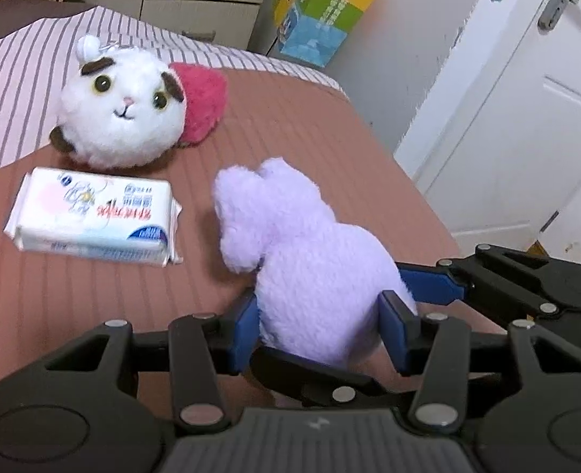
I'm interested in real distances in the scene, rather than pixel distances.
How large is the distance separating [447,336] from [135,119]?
0.170m

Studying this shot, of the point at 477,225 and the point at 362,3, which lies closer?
the point at 362,3

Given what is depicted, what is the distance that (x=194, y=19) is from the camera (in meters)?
0.936

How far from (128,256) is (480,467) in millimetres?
173

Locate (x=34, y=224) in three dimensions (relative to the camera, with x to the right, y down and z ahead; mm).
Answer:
(-120, -3, 160)

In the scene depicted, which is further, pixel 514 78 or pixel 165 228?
pixel 514 78

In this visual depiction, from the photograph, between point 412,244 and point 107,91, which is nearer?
point 107,91

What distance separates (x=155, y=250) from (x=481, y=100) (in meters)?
0.665

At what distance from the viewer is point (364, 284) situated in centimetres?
15.4

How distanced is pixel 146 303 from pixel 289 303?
0.073m

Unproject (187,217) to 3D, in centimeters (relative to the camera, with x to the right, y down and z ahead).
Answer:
(-5.8, -1.0, 22.1)

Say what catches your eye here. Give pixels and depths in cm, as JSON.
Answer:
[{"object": "red-pink plush", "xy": [204, 100], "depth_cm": 24.4}, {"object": "lilac plush toy", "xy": [312, 265], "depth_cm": 15.6}, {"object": "brown striped bed cover", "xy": [17, 313], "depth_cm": 14.8}, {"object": "white door", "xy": [552, 88], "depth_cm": 68.0}, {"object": "tissue pack", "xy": [95, 217], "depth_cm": 17.4}, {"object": "white cat-face plush", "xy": [124, 110], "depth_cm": 18.0}]

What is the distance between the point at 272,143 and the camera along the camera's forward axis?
0.296 meters

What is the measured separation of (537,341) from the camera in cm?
8.4

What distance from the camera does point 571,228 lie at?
4.004ft

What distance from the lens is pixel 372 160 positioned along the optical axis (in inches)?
13.15

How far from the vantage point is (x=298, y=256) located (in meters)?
0.159

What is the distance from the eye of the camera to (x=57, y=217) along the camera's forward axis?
0.166 metres
